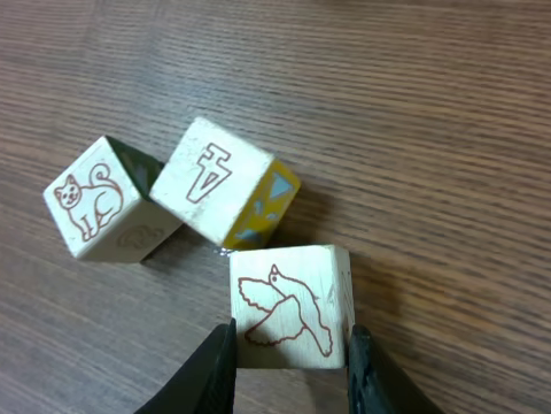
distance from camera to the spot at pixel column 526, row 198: 11 centimetres
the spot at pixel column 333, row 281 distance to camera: 9 centimetres
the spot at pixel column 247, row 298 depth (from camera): 10 centimetres
